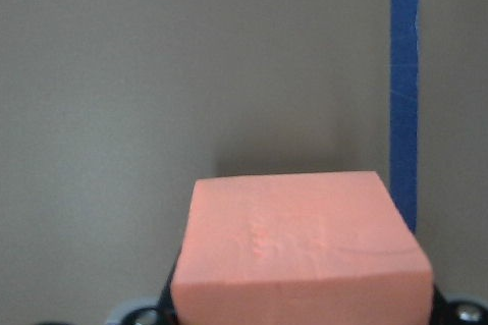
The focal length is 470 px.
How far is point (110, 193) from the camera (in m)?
0.182
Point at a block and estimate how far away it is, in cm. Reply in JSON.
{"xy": [290, 257], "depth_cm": 12.2}
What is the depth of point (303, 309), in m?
0.117
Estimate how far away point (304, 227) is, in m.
0.131
